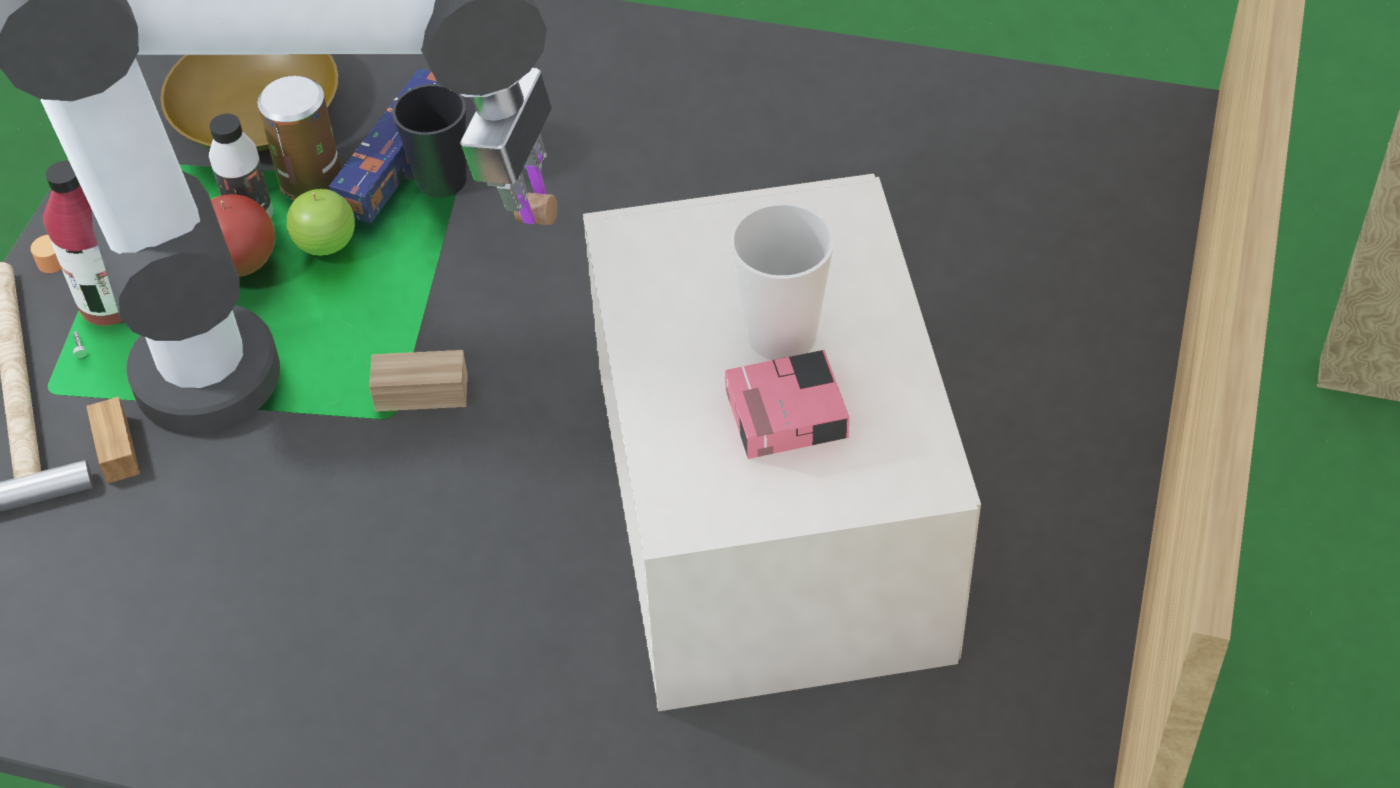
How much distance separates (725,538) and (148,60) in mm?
1063

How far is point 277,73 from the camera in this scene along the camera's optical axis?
2.225m

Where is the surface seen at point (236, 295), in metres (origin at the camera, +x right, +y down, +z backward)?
(-0.414, -0.088, -1.816)

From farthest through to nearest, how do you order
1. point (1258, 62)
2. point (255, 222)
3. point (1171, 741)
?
point (255, 222)
point (1258, 62)
point (1171, 741)

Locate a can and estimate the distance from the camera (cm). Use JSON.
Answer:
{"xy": [299, 135], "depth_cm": 203.1}

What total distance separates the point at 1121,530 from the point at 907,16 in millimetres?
1877

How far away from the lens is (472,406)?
6.336 feet

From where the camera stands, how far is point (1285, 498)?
2.857 meters

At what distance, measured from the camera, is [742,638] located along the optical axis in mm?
1649

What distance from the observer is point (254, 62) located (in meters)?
2.228

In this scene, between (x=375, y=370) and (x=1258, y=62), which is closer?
(x=1258, y=62)

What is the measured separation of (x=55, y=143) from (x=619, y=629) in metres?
2.007

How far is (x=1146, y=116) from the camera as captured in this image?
84.77 inches

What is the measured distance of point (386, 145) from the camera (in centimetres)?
210.2

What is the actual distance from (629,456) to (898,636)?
0.280 meters

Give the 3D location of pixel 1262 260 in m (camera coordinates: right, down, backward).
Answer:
(0.354, -0.084, -1.279)

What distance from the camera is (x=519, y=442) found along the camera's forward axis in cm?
190.2

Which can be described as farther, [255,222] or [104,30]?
[255,222]
